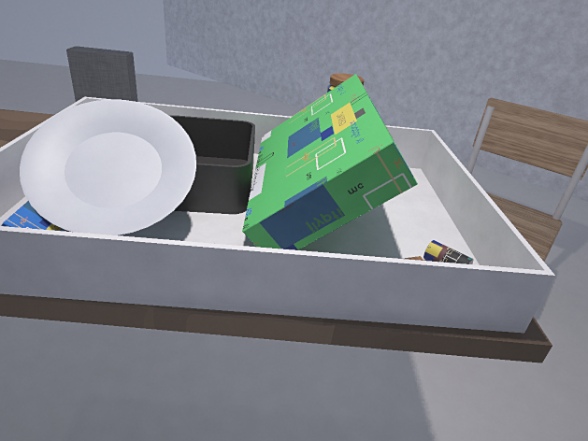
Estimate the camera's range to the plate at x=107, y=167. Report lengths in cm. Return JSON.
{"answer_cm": 47.6}
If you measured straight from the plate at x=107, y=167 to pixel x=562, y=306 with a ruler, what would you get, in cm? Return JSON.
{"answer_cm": 210.8}
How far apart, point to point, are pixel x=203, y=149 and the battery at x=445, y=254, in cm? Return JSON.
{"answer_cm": 42.3}
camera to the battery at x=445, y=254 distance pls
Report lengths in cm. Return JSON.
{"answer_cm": 48.4}
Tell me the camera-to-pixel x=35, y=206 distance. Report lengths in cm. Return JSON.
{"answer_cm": 42.6}
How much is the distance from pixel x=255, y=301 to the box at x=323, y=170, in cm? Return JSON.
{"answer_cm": 15.4}
